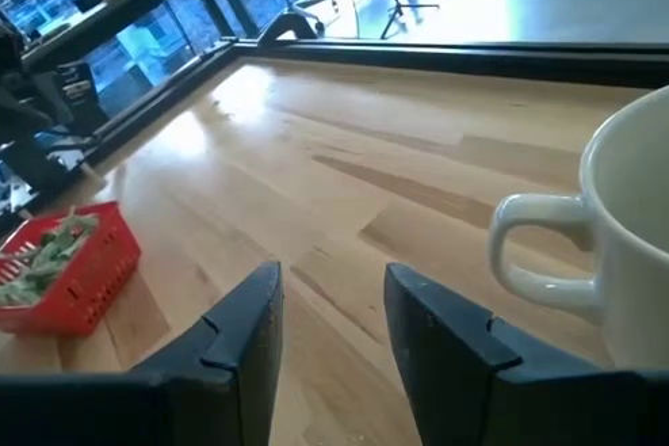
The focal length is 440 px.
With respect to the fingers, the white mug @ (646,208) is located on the right.
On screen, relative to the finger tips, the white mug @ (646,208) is higher.
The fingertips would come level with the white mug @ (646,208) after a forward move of 0.043 metres.
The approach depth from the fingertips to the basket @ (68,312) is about 0.186 metres.
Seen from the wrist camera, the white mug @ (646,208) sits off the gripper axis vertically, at 0.002 metres up.
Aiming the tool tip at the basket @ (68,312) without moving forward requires 0.184 metres left and 0.139 metres down.
